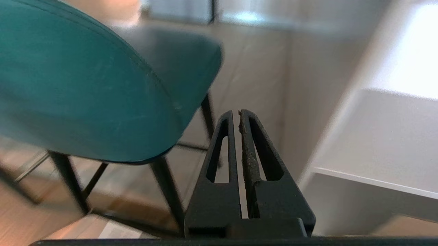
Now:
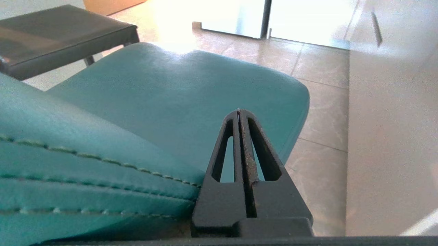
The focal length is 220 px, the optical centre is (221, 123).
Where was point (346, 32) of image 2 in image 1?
[287, 11]
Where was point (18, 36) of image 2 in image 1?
out of view
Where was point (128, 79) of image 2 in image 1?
out of view
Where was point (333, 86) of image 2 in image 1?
[276, 65]
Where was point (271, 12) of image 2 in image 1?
out of view
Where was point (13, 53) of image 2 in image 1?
out of view
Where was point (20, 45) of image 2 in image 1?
out of view
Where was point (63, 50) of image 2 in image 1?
out of view
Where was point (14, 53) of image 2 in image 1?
out of view
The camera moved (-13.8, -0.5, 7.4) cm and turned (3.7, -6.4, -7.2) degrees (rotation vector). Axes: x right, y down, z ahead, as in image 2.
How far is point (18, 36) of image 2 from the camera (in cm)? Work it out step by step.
Same point in image 1: out of view, so can't triangulate
Depth by eye ≈ 58.3 cm
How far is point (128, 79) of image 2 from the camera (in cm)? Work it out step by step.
Same point in image 1: out of view, so can't triangulate
Depth by eye ≈ 33.8 cm
